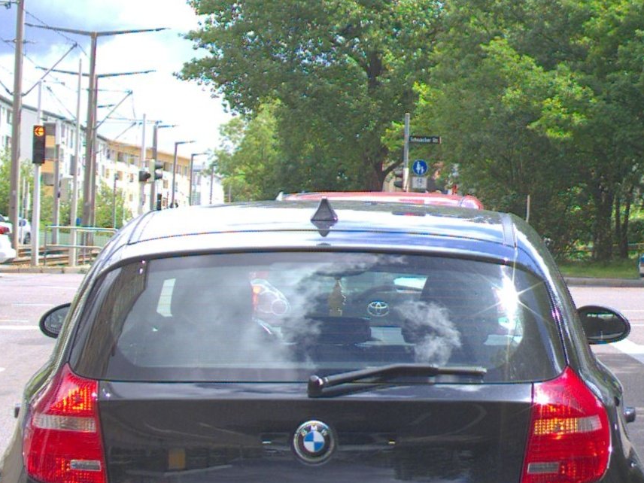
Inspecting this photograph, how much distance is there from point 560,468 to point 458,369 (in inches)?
19.6

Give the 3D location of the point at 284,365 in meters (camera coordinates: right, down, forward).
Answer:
(-0.11, 0.35, 7.45)

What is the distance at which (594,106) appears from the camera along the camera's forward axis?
64.9 metres

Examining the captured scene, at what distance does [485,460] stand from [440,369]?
1.76ft

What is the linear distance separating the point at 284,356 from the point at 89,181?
186ft

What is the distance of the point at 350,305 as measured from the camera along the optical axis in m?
8.20

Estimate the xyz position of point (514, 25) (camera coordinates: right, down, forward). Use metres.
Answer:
(5.62, -6.21, 74.69)

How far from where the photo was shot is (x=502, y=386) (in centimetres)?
616

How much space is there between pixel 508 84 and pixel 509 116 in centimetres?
227

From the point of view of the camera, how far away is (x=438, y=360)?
6540mm

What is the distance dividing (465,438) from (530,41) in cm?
6042

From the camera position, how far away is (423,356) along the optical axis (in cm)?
658

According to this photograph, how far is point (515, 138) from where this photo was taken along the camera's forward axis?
226ft

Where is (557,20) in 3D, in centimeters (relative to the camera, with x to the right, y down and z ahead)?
(669, -625, 7311)

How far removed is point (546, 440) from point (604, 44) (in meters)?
67.2

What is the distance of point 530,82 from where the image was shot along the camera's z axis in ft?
235

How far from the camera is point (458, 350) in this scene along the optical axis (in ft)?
21.6

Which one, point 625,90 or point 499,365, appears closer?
point 499,365

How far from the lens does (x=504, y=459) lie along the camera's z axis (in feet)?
19.7
